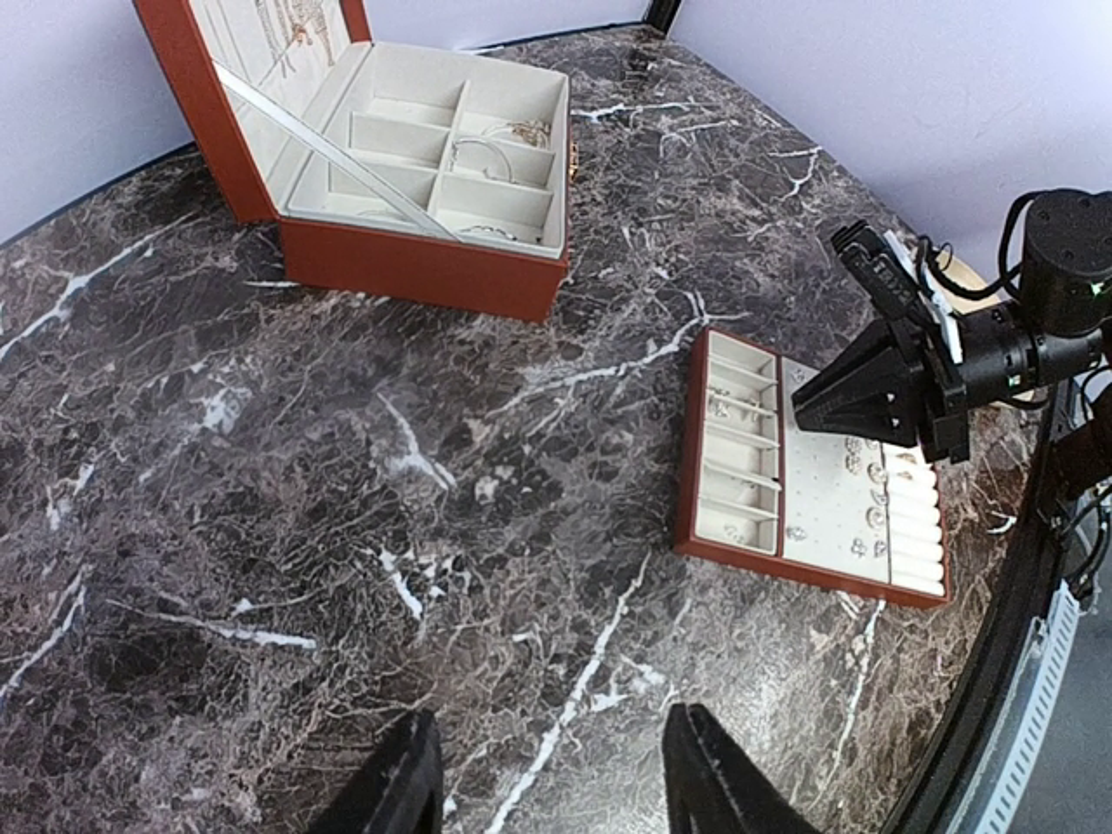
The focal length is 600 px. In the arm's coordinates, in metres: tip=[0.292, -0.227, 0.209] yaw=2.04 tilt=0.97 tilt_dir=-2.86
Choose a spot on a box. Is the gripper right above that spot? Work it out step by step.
Box: pixel (827, 511)
Spot straight below the gripper: (449, 733)
Error right in the image ≈ 0.225 m
Error up in the image ≈ 0.121 m
Image right, in the arm's axes = (cos(yaw), sin(yaw)) = (cos(2.04), sin(2.04)) = (-0.452, 0.892)
Image up, in the arm's axes = (-sin(yaw), cos(yaw)) = (-0.892, -0.452)
Move = error right × image right + error up × image up = 0.225 × (-0.452, 0.892) + 0.121 × (-0.892, -0.452) = (-0.210, 0.146) m
Target = tip + move = (0.292, -0.227) + (-0.210, 0.146) = (0.082, -0.081) m
Distance to move = √((-0.210)² + 0.146²) = 0.256 m
Lined up (within 0.02 m)? 0.256 ≥ 0.02, so no
